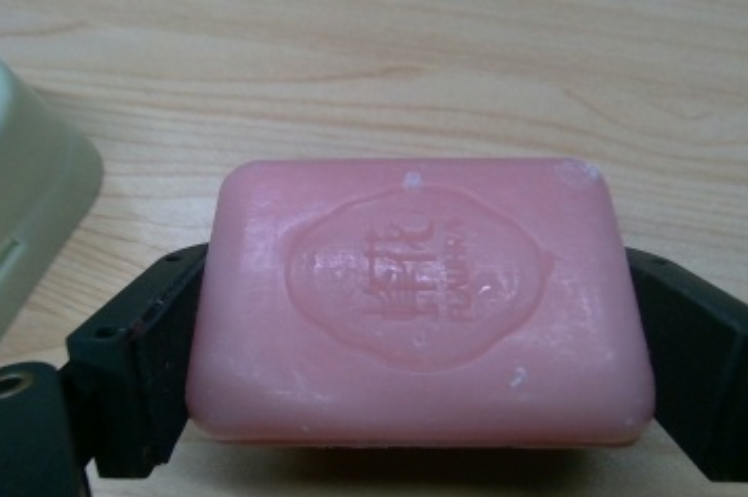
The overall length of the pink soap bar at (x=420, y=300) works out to 6.9 centimeters.
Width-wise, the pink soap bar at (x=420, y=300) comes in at 4.7 centimeters.
